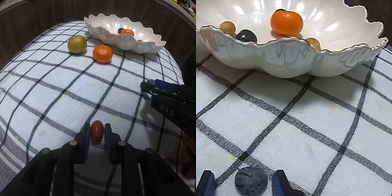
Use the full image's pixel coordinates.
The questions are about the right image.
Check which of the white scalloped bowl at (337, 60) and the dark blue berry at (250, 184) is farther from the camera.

The white scalloped bowl.

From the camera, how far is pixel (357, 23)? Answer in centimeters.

About 27.0 cm.

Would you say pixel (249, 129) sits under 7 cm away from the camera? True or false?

False.

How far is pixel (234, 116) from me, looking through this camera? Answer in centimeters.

About 15.6 cm.

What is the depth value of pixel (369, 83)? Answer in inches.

About 9.2 in.

